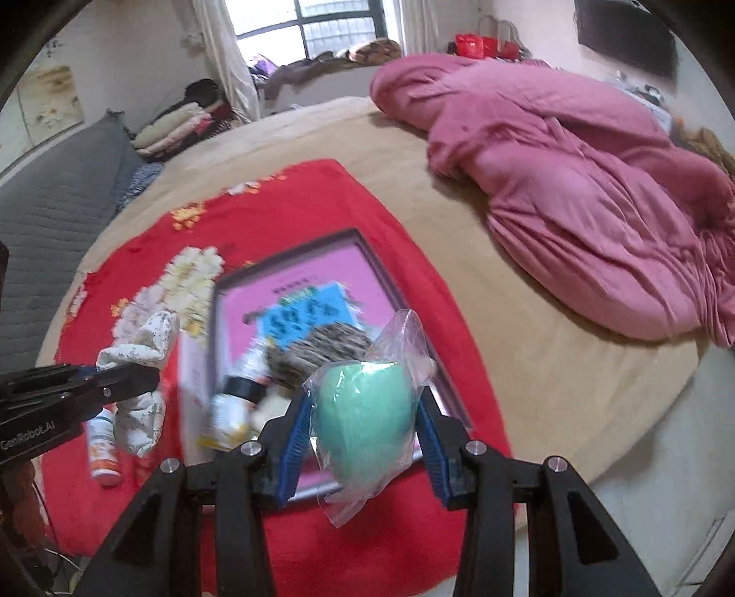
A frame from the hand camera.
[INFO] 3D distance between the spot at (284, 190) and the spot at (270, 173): 7 in
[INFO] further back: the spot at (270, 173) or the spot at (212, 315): The spot at (270, 173)
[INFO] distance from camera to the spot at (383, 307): 13 in
